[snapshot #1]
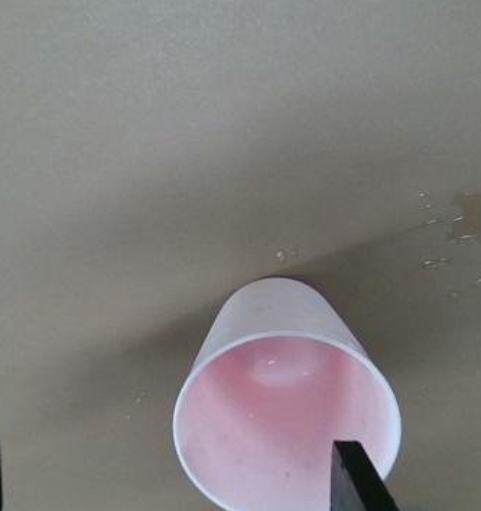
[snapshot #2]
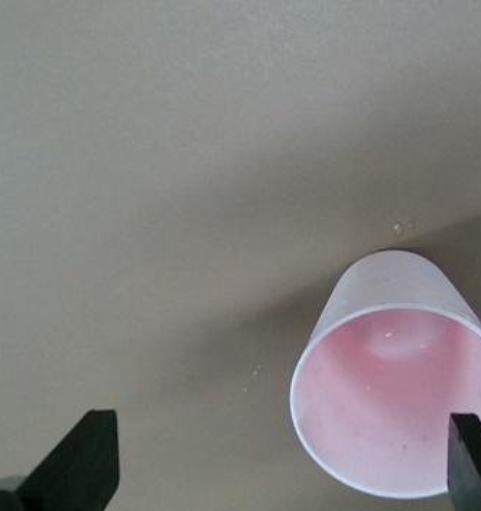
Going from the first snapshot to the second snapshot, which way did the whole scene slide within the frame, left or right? right
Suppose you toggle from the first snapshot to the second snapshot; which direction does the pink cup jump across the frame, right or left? right
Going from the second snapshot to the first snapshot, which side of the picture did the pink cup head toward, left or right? left
